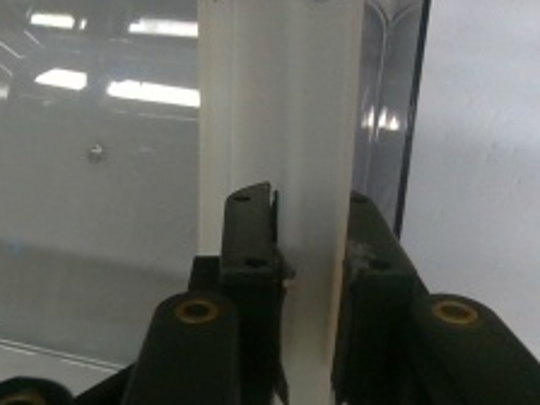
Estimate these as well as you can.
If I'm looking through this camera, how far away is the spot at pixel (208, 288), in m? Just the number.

0.083

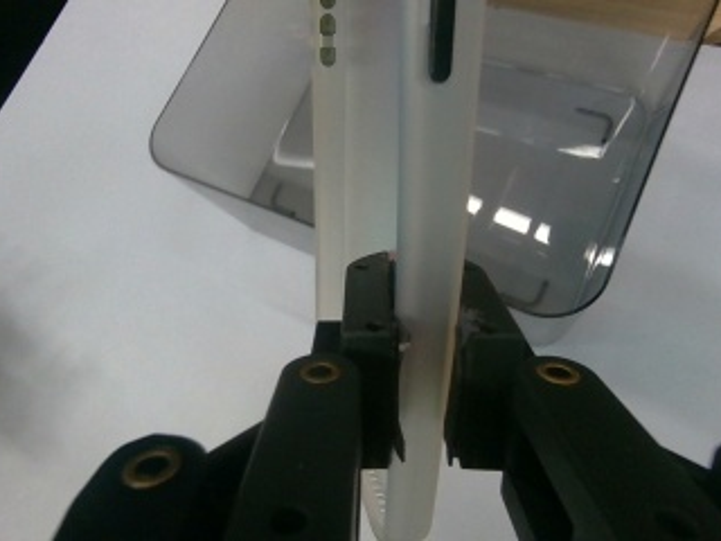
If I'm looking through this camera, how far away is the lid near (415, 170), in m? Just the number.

0.068

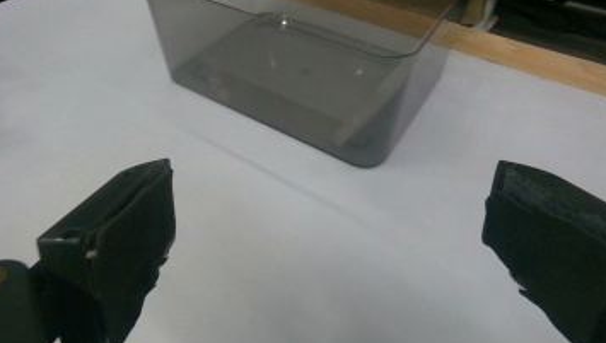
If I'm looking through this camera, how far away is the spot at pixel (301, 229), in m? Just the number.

0.249

